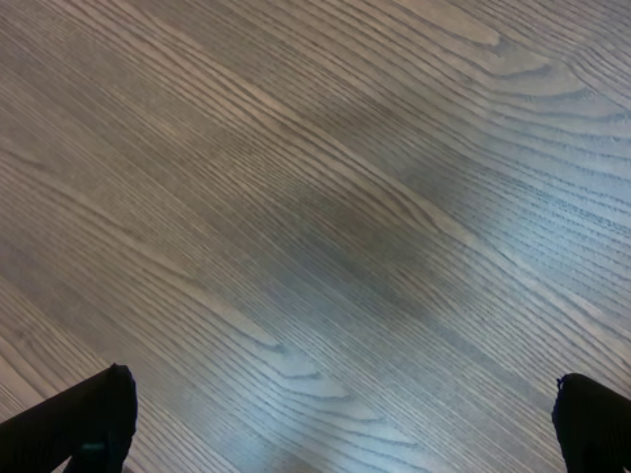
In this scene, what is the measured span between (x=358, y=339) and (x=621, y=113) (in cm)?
24.5

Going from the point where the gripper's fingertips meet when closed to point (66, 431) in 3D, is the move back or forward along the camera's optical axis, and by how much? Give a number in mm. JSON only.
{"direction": "back", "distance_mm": 19}

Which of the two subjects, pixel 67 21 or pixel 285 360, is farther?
pixel 67 21

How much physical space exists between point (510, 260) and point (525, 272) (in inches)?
0.52

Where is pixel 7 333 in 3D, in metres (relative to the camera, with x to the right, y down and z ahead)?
(-0.299, 0.094, 0.437)

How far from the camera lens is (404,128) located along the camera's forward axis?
0.310 m

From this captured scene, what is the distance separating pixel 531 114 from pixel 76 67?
375mm

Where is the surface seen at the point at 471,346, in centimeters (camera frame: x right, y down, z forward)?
(11.7, 8.2, 31.0)

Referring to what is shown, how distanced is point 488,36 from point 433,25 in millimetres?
39

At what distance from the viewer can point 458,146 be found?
30.0cm

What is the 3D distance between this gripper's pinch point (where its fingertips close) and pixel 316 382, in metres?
0.269

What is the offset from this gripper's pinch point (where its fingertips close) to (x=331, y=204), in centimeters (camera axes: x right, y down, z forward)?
(0.6, -5.9, 23.6)

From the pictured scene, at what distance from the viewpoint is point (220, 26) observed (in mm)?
344

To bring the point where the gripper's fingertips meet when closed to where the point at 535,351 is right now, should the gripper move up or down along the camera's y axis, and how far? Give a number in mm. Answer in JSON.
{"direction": "down", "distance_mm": 50}

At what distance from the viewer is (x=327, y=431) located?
1.150 feet

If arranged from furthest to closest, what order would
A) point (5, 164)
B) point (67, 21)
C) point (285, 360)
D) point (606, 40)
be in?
point (5, 164) → point (67, 21) → point (285, 360) → point (606, 40)

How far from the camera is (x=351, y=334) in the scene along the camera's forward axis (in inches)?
13.24

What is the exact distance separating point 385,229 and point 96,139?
0.867ft

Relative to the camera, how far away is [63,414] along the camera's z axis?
0.248 ft

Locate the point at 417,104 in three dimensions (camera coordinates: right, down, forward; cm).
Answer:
(7.4, -9.6, 30.6)

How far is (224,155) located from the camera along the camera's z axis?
1.159 ft

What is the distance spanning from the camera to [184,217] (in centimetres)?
36.9

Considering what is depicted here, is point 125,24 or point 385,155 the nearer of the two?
point 385,155

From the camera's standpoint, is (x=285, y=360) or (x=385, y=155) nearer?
(x=385, y=155)

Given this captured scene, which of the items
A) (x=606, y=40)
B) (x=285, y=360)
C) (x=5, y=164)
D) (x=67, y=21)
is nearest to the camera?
(x=606, y=40)

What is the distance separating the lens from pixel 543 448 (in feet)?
0.990

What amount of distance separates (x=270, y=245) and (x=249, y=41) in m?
0.161
